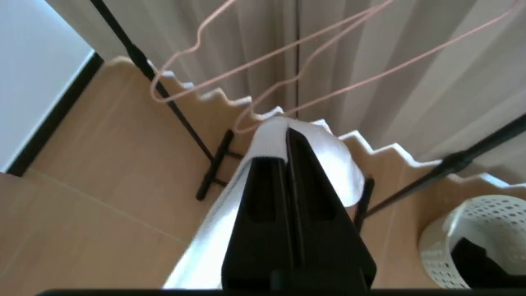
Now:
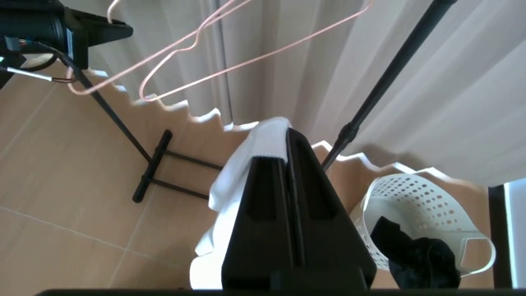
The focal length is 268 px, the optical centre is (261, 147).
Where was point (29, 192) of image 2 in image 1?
[108, 184]
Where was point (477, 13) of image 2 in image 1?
out of view
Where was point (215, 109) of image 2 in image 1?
[278, 107]
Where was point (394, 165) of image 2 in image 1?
[483, 176]
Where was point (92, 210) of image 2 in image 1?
[160, 204]
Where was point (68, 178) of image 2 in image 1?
[139, 172]
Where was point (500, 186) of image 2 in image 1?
out of view
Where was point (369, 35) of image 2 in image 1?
[477, 36]
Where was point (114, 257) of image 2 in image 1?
[179, 252]
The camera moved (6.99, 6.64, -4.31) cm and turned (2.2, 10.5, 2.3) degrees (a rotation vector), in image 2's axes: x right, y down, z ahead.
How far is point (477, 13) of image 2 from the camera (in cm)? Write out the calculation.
Same point in image 1: out of view, so can't triangulate
Depth ≈ 64.2 cm
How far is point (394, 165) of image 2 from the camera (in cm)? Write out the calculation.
Same point in image 1: (483, 176)
Lens distortion: small
Corrected for the turn = (483, 176) rotated by (-2.2, -10.5, -2.3) degrees = (412, 175)
Disparity in x = 412 − 394 = 18 px
Pixels from centre = 412 − 261 = 151 px
Depth = (focal length × move right − pixels from centre × move ahead) ÷ disparity = (268 × 6.99 − 151 × (-4.31)) ÷ 18 = (1873.32 − (-650.81)) ÷ 18 = 2524.13 ÷ 18 = 140.2 cm
